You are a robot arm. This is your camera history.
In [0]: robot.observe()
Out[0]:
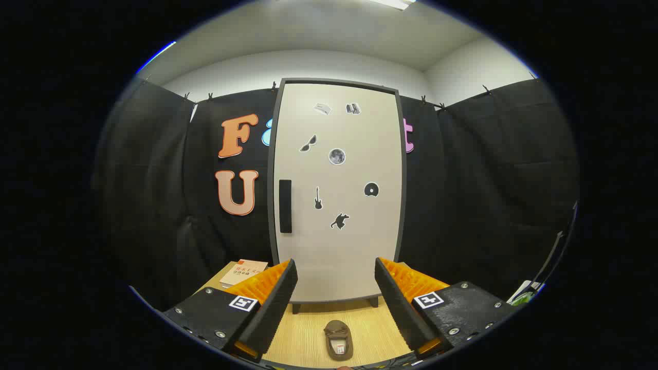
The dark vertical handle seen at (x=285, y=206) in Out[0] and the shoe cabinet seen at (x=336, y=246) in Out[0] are 18.6 centimeters apart.
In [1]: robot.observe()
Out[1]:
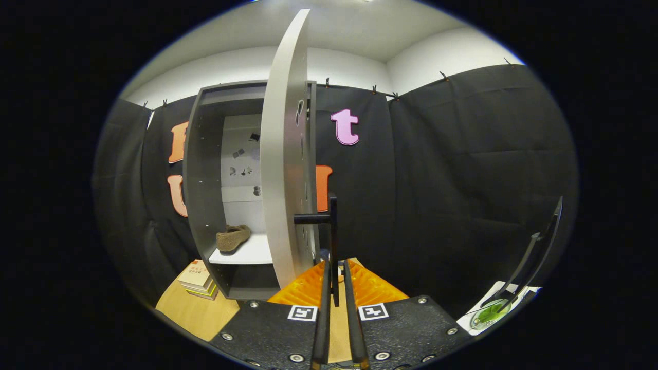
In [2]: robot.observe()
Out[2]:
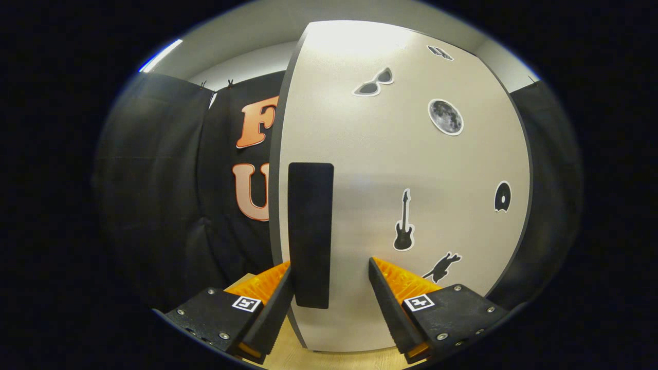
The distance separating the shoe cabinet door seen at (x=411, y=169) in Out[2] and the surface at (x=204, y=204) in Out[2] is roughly 80.5 centimeters.
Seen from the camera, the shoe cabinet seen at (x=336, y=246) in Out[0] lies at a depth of 43.4 centimeters.
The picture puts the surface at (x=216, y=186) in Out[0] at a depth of 89.2 centimeters.
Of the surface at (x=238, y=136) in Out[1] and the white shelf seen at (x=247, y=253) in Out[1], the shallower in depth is the white shelf seen at (x=247, y=253) in Out[1].
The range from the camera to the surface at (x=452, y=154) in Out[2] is 13.8 centimeters.
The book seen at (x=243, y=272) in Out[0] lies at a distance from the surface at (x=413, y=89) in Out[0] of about 193.1 centimeters.
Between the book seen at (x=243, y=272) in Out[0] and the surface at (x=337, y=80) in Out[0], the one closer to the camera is the surface at (x=337, y=80) in Out[0].
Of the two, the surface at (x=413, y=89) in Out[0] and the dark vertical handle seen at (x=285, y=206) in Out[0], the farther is the surface at (x=413, y=89) in Out[0].
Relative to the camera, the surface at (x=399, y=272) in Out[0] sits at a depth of 10.7 centimeters.
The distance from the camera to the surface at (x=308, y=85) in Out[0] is 39.9 centimeters.
